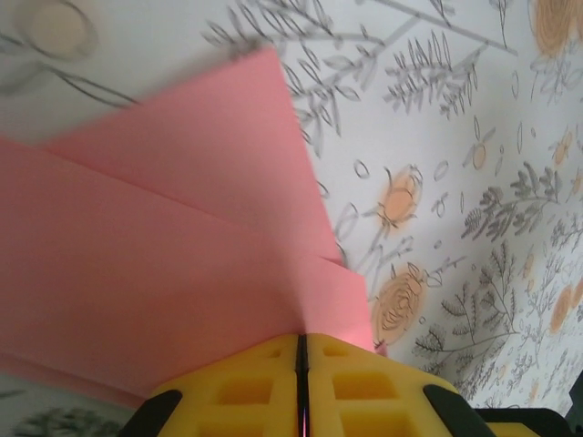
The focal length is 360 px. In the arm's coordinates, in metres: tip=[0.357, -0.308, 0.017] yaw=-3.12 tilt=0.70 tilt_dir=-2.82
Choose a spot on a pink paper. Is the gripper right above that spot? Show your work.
Pink paper: pixel (132, 289)
Where the gripper would land: (298, 346)
Offset right in the image ≈ -0.038 m
Offset up in the image ≈ 0.029 m
Image right, in the arm's axes = (cos(yaw), sin(yaw)) = (cos(-3.12), sin(-3.12)) = (-1.000, -0.022)
Image up, in the arm's axes = (-sin(yaw), cos(yaw)) = (0.022, -1.000)
Move = offset right × image right + offset up × image up = -0.038 × (-1.000, -0.022) + 0.029 × (0.022, -1.000) = (0.039, -0.028) m
New position = tip + move = (0.357, -0.308) + (0.039, -0.028) = (0.396, -0.336) m
Length of the move = √(0.039² + (-0.028)²) = 0.048 m
Lined up (within 0.02 m)? 0.048 ≥ 0.02, so no
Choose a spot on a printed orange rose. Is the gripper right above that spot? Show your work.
Printed orange rose: pixel (399, 300)
Where the gripper would land: (298, 346)
Offset right in the image ≈ 0.044 m
Offset up in the image ≈ -0.002 m
Image right, in the arm's axes = (cos(yaw), sin(yaw)) = (cos(-3.12), sin(-3.12)) = (-1.000, -0.022)
Image up, in the arm's axes = (-sin(yaw), cos(yaw)) = (0.022, -1.000)
Move = offset right × image right + offset up × image up = 0.044 × (-1.000, -0.022) + (-0.002) × (0.022, -1.000) = (-0.044, 0.001) m
New position = tip + move = (0.357, -0.308) + (-0.044, 0.001) = (0.313, -0.307) m
Length of the move = √((-0.044)² + 0.001²) = 0.044 m
Lined up (within 0.02 m)? 0.044 ≥ 0.02, so no
